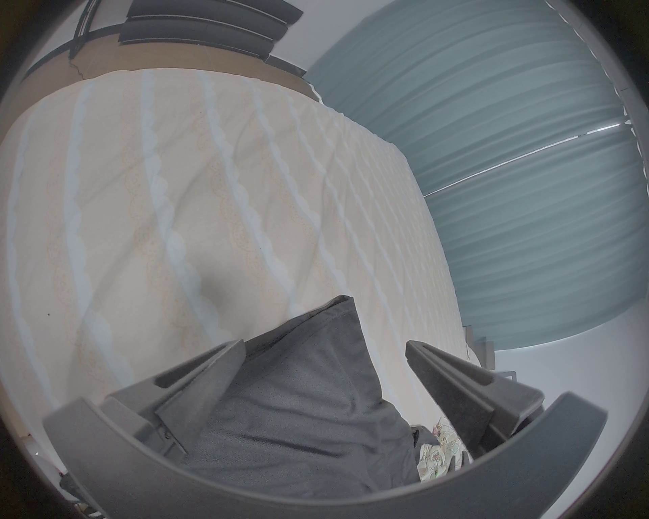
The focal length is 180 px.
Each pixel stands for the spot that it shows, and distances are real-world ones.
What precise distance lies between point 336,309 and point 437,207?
138.7cm

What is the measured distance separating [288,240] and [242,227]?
5.1cm

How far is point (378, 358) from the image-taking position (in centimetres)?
24.1

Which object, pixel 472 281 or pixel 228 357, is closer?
pixel 228 357

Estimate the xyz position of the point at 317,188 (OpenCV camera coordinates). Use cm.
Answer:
(-0.8, -10.2, 24.1)

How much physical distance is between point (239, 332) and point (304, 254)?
10.4 centimetres

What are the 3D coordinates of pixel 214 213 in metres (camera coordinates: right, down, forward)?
(-0.095, -0.040, 0.136)

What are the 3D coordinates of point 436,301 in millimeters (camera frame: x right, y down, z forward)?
(420, 159, 570)

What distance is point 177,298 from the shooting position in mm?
102

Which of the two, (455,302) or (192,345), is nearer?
(192,345)

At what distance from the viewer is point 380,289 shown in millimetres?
288

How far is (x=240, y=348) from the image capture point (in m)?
0.09

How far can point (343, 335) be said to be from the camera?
0.19 meters

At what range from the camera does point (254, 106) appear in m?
0.19

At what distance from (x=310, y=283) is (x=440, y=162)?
4.649 ft

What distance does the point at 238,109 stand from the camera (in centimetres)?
17.1

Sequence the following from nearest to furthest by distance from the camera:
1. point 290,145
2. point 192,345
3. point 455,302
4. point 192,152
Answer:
point 192,345 → point 192,152 → point 290,145 → point 455,302

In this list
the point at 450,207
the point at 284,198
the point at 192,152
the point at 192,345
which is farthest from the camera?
the point at 450,207

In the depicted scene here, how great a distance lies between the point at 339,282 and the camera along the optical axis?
0.22 meters

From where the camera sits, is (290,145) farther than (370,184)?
No

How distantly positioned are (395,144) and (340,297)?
147.9cm

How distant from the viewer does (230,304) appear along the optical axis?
0.421ft

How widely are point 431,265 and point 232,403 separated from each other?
0.73 m
